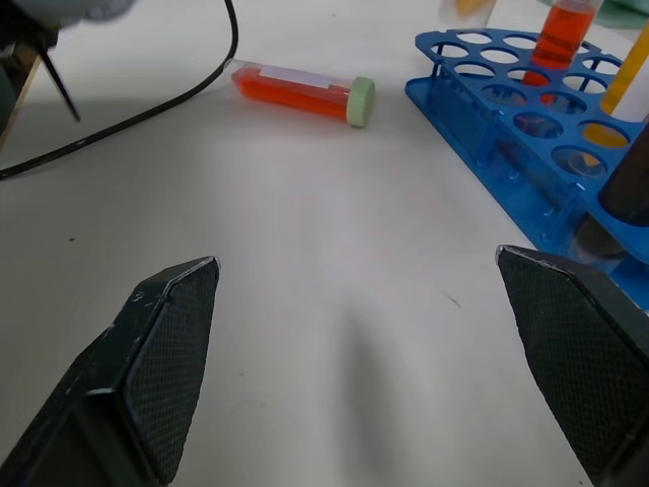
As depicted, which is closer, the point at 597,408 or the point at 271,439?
the point at 597,408

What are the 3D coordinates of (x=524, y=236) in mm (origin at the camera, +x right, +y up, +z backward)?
(116, 4, -222)

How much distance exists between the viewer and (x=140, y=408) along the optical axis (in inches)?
2.38

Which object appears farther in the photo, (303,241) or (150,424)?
(303,241)

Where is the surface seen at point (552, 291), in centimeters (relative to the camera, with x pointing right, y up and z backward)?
(4.7, -1.0, -7.9)

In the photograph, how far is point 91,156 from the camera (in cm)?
25.2

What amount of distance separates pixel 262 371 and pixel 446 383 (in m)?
0.07

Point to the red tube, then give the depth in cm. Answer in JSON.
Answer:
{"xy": [303, 91], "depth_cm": 28.6}

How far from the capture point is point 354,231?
220 mm

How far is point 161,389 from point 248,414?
93 mm

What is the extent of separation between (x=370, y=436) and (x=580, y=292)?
0.329 feet

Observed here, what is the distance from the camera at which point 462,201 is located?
0.789 feet

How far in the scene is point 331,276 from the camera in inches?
7.81

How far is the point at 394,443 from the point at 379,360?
0.03 metres

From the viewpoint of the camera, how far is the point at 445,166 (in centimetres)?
26.4

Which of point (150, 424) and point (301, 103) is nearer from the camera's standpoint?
point (150, 424)

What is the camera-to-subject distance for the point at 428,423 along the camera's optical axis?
147 mm

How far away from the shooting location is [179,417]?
2.91 inches
